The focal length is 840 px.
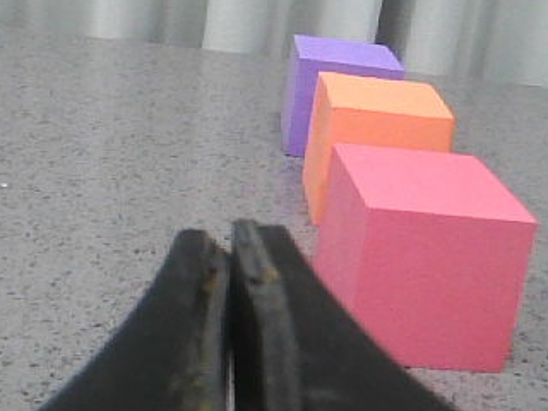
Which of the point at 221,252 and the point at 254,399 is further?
the point at 221,252

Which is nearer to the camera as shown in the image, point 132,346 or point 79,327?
point 132,346

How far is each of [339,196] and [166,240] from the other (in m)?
0.090

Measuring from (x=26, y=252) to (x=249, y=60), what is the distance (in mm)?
380

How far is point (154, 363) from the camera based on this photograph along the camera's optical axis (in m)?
0.084

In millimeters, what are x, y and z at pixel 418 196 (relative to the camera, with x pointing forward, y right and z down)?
(303, 51, -4)

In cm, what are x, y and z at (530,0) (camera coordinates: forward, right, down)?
(74.3, 22.7, -18.1)

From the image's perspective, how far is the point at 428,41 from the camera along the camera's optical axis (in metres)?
0.730

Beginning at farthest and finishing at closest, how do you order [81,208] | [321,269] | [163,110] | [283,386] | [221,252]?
1. [163,110]
2. [81,208]
3. [321,269]
4. [221,252]
5. [283,386]

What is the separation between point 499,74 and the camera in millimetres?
774

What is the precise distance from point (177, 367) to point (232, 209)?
33.4 centimetres

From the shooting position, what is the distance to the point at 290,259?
0.358 ft

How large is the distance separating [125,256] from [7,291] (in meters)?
0.055

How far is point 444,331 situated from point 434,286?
0.062 feet

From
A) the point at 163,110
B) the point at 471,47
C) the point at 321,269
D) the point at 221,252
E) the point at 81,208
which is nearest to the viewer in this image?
the point at 221,252

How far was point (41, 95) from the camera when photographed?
53.5 cm

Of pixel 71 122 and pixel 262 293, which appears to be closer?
pixel 262 293

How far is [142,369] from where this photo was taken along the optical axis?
8.3 centimetres

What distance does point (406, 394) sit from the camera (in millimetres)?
80

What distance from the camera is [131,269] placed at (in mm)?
348

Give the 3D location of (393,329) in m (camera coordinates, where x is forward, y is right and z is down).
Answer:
(0.310, 0.042, 0.043)

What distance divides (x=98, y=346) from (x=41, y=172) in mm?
153

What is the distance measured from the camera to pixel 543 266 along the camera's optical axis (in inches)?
16.12
